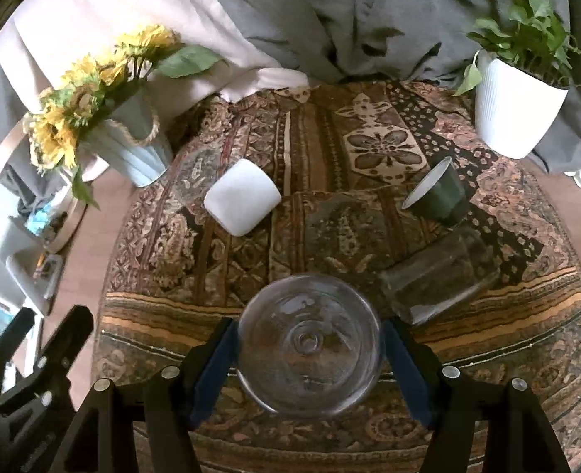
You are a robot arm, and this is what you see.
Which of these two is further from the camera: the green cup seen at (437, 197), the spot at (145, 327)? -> The spot at (145, 327).
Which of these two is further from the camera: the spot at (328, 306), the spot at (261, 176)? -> The spot at (261, 176).
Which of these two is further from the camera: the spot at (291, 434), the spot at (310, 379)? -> The spot at (291, 434).
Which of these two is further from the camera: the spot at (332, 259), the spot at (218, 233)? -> The spot at (218, 233).
